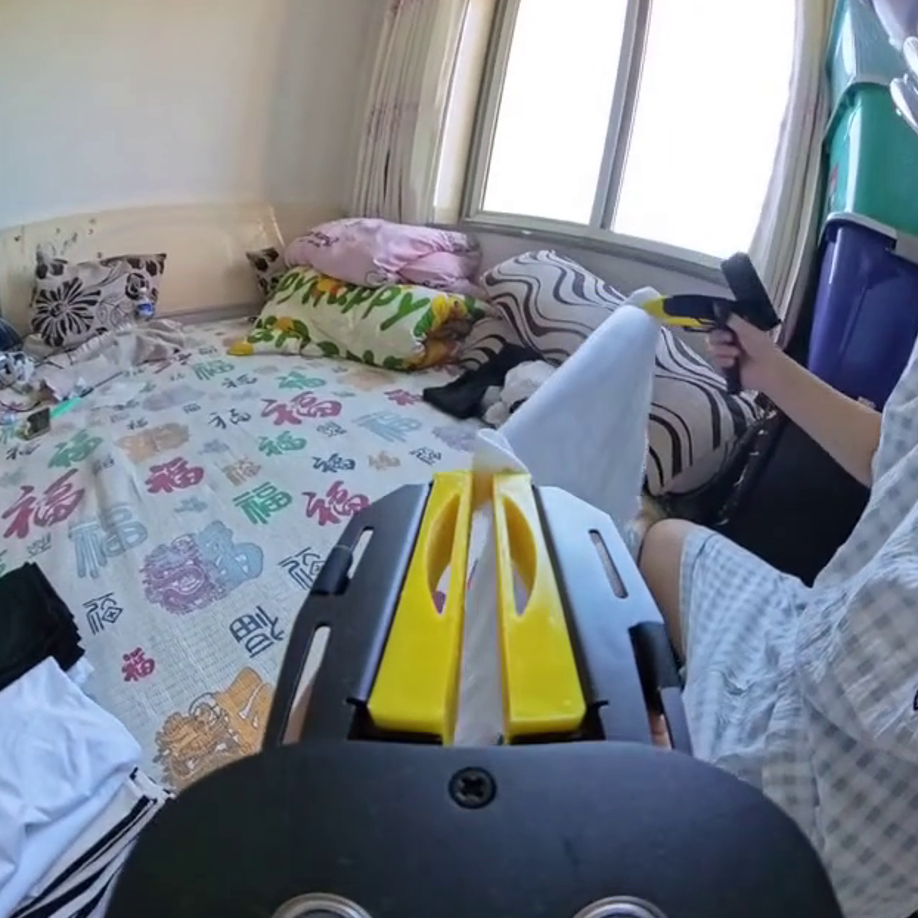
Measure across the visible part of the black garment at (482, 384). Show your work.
Real size ≈ 33.3 cm
Endpoints: (439, 409), (537, 354)
Apparent size = √((537 - 439)² + (409 - 354)²) = 112 px
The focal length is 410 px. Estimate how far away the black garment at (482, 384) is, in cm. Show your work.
Distance = focal length × real size / apparent size = 410 × 33.3 / 112 = 121.9 cm
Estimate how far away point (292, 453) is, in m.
0.86
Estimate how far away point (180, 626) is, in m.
0.45
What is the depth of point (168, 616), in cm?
45.8
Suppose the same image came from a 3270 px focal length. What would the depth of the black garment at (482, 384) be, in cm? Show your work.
Distance = focal length × real size / apparent size = 3270 × 33.3 / 112 = 972.2 cm
